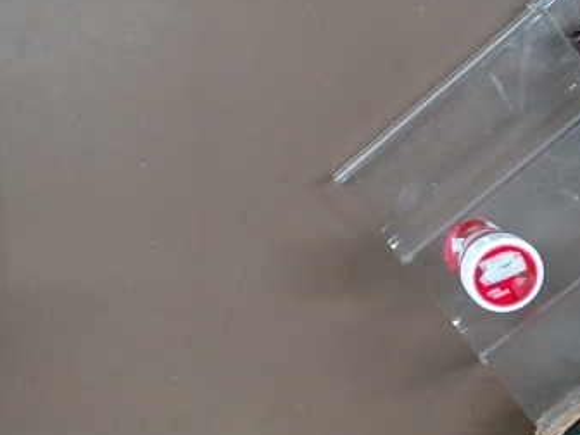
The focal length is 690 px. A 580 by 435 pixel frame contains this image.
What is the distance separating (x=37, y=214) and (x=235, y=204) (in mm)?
183

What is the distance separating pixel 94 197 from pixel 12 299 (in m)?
0.128

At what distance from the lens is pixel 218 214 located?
0.625m

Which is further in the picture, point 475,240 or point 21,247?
point 21,247

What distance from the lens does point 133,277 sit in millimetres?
637

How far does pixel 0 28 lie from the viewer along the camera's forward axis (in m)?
0.600

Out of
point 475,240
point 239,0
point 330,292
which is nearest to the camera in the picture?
point 475,240

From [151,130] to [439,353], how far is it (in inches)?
13.24

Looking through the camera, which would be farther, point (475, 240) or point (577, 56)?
point (577, 56)

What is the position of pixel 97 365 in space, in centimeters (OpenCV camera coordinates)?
(-18.6, 14.3, 65.6)

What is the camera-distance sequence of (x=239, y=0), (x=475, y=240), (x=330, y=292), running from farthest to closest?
1. (x=330, y=292)
2. (x=239, y=0)
3. (x=475, y=240)

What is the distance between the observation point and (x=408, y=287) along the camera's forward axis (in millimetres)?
630

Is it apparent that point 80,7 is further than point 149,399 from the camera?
No

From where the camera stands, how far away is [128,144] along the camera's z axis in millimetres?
615

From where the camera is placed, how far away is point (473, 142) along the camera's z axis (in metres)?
0.603

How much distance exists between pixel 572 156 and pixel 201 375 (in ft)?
1.294

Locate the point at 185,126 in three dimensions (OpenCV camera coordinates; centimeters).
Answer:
(-9.3, -8.1, 61.1)

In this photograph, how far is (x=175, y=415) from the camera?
663mm

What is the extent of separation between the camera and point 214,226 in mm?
627

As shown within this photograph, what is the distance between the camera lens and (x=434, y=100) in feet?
1.956

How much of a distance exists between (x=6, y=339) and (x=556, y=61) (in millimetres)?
561

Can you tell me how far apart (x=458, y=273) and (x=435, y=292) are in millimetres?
178

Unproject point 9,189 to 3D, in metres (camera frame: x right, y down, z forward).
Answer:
(-0.256, -0.026, 0.625)
